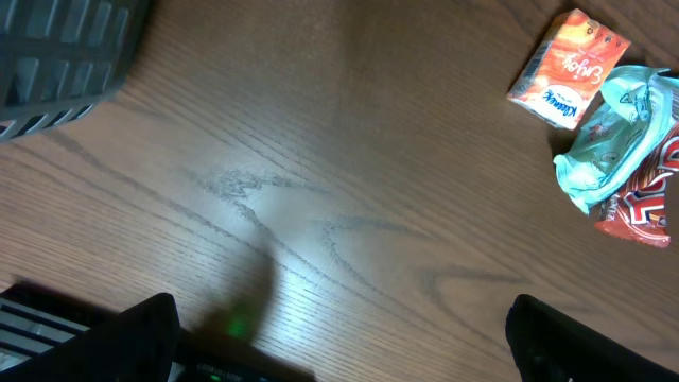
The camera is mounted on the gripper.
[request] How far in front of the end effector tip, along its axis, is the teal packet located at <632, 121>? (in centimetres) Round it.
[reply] 19 centimetres
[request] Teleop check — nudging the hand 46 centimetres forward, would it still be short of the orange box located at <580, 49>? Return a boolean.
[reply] false
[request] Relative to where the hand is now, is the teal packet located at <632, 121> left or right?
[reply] right
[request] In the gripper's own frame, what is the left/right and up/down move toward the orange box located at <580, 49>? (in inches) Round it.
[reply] right by 7 inches; up by 2 inches
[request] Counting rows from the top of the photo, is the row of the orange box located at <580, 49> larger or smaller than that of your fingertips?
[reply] smaller
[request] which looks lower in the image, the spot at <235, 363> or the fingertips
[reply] the spot at <235, 363>
